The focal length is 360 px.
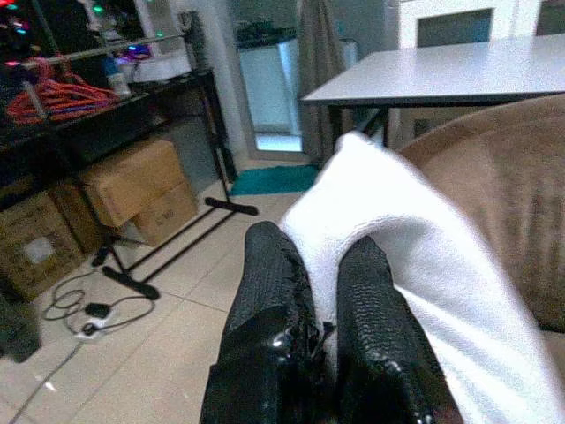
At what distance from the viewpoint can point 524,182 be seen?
0.544 metres

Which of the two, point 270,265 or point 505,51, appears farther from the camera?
point 505,51

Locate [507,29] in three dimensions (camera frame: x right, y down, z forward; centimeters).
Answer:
(69.1, -55.5, 110.2)

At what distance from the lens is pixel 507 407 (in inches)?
3.39

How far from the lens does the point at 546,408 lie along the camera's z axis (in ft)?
0.283

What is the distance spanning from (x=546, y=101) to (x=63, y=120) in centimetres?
131.7

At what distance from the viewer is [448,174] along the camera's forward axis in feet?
1.809

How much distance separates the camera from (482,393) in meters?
0.087

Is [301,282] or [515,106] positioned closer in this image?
[301,282]

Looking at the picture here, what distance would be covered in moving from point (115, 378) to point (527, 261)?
1.122 meters

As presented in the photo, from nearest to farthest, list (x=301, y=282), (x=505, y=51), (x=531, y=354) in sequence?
(x=301, y=282) → (x=531, y=354) → (x=505, y=51)

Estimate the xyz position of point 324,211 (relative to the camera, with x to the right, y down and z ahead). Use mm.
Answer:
(10, 1, 85)

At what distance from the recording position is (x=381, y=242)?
0.092 metres

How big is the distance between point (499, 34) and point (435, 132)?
2.514 feet

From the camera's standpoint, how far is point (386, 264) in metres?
0.074

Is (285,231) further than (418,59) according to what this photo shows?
No

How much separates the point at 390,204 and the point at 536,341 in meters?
0.054

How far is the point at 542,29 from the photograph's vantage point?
1067mm

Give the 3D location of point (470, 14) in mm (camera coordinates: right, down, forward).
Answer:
(593, -616, 1127)

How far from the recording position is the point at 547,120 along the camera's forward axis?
55.6 cm

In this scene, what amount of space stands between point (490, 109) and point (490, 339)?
0.646 meters

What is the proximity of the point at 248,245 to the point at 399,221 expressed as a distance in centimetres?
3.8

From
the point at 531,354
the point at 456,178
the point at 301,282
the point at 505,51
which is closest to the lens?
the point at 301,282
